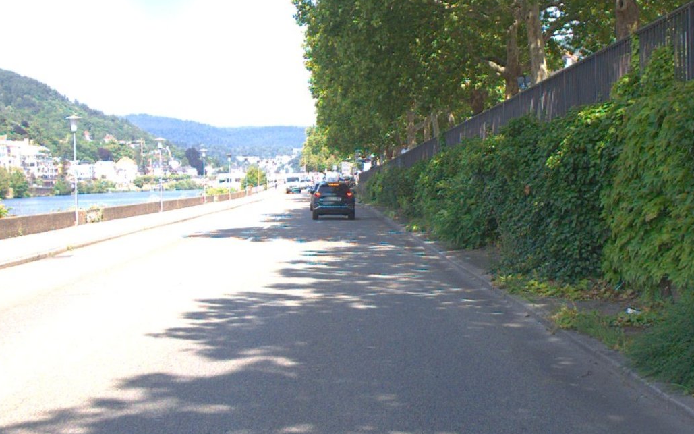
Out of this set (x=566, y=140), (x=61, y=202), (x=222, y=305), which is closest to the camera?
(x=222, y=305)

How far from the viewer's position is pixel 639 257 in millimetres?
12054

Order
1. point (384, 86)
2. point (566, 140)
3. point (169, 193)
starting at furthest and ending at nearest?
point (169, 193) → point (384, 86) → point (566, 140)

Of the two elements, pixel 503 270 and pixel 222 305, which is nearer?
pixel 222 305

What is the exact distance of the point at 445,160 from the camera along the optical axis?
27.4 m

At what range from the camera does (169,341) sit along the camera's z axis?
31.4 ft

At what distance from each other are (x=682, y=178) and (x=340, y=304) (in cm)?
397

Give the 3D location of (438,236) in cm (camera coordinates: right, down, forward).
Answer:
(201, 41, 2398)

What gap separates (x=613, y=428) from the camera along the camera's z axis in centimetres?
633

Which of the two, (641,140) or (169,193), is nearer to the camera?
(641,140)

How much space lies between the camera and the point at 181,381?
779 centimetres

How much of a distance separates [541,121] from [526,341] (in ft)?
23.5

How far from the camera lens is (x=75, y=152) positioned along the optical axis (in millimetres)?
41367

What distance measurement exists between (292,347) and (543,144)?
7553mm

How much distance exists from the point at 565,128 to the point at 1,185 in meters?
24.6

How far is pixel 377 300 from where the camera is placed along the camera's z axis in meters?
12.6

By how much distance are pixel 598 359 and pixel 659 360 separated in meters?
0.95

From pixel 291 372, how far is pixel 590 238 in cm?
645

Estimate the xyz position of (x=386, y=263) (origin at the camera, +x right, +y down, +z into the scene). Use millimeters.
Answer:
(652, 731, 18052)

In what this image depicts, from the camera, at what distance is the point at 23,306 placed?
41.4 ft

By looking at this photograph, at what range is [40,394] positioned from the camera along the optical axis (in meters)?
7.23

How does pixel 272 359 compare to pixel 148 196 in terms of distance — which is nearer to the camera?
pixel 272 359

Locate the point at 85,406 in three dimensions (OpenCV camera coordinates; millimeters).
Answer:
(-1646, 1138, 6921)
